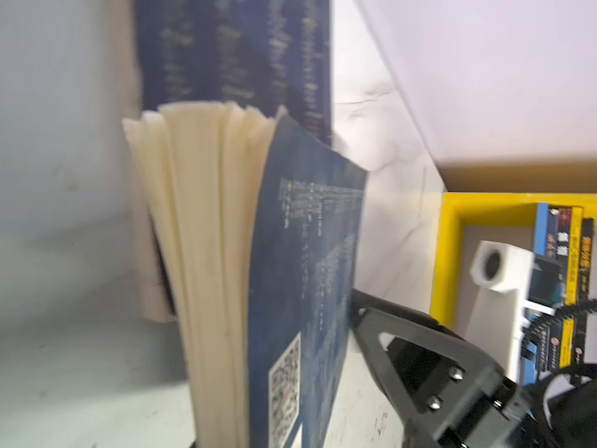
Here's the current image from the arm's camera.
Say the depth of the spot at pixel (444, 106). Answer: 421 millimetres or so.
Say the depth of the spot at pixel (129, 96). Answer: 118 millimetres or so.
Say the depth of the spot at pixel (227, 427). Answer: 67 millimetres or so.
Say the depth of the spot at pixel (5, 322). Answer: 93 millimetres or so.
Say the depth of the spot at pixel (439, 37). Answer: 321 millimetres or so.
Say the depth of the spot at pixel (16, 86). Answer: 92 millimetres or so.
